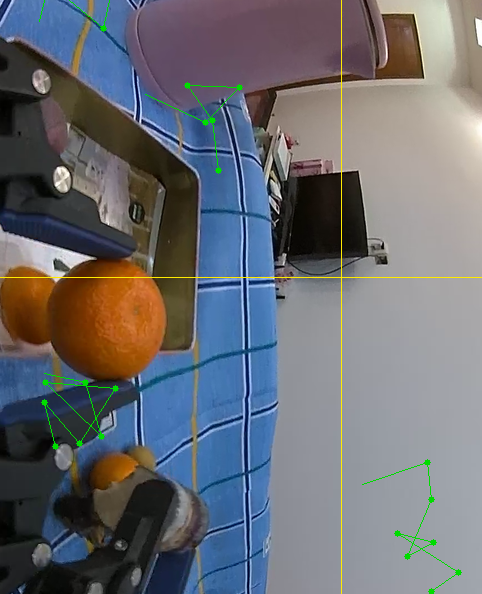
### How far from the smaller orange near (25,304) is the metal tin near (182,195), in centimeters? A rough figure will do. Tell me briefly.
Looks like 18 centimetres.

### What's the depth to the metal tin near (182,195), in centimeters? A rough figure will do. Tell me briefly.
Close to 28 centimetres.

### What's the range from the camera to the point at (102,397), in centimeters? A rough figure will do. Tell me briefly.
I'd estimate 9 centimetres.

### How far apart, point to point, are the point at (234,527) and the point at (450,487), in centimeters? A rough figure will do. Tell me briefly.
approx 116 centimetres

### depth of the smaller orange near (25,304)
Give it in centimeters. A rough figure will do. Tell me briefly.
It's 14 centimetres away.

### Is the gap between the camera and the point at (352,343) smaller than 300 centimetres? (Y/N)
Y

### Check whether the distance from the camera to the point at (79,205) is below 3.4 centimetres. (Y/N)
N

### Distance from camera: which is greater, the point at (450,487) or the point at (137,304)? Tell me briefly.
The point at (450,487) is deeper.

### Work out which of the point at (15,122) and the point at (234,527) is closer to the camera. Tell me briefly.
The point at (15,122) is in front.

